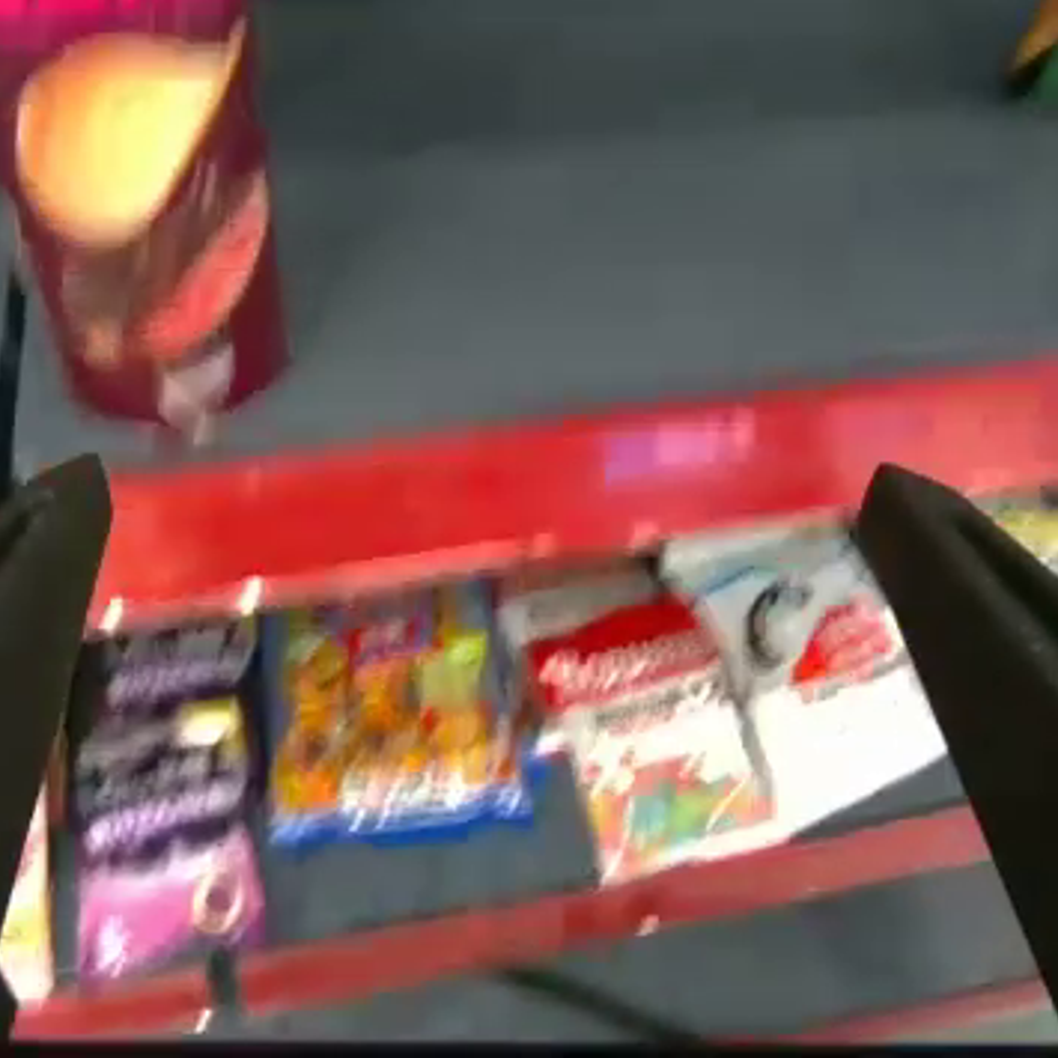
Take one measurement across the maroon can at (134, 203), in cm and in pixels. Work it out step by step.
Real size: about 5.5 cm
Edge pixels: (19, 215), (265, 190)
Size in pixels = sqrt((265 - 19)^2 + (215 - 190)^2) = 247 px
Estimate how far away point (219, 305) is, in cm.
23.7
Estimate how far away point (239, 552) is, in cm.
26.5
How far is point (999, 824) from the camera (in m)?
0.096
